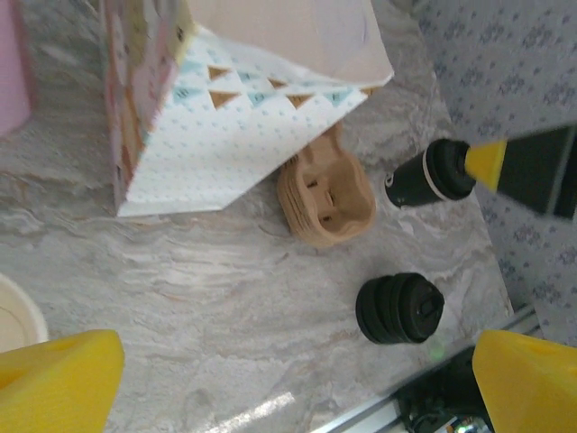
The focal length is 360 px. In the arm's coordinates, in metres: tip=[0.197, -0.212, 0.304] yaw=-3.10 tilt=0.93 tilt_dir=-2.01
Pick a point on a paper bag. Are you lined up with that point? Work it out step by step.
Paper bag: at (223, 86)
Going straight down, the gripper lands at: (133, 344)
Error right in the image ≈ -0.008 m (as if seen from straight overhead; perspective puts the point's pixel right of the landing spot)
Error up in the image ≈ 0.121 m
Image right, in the arm's axes = (cos(yaw), sin(yaw)) = (cos(-3.10), sin(-3.10)) = (-0.999, -0.042)
Image up, in the arm's axes = (-sin(yaw), cos(yaw)) = (0.042, -0.999)
Move = error right · image right + error up · image up = -0.008 · (-0.999, -0.042) + 0.121 · (0.042, -0.999) = (0.013, -0.121) m
Target = tip + move = (0.197, -0.212) + (0.013, -0.121) = (0.210, -0.333) m
Distance to move = √(0.013² + (-0.121)²) = 0.122 m
Lined up (within 0.02 m)? 0.122 ≥ 0.02, so no
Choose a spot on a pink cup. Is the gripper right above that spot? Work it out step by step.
Pink cup: at (16, 81)
Going straight down, the gripper lands at: (133, 344)
Error right in the image ≈ -0.125 m
Error up in the image ≈ 0.198 m
Image right, in the arm's axes = (cos(yaw), sin(yaw)) = (cos(-3.10), sin(-3.10)) = (-0.999, -0.042)
Image up, in the arm's axes = (-sin(yaw), cos(yaw)) = (0.042, -0.999)
Move = error right · image right + error up · image up = -0.125 · (-0.999, -0.042) + 0.198 · (0.042, -0.999) = (0.133, -0.193) m
Target = tip + move = (0.197, -0.212) + (0.133, -0.193) = (0.330, -0.405) m
Distance to move = √(0.133² + (-0.193)²) = 0.234 m
Lined up (within 0.02 m)? 0.234 ≥ 0.02, so no
